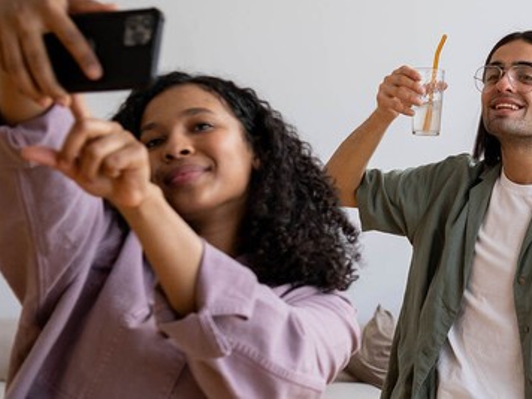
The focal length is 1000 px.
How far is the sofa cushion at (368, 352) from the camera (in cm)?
340.0
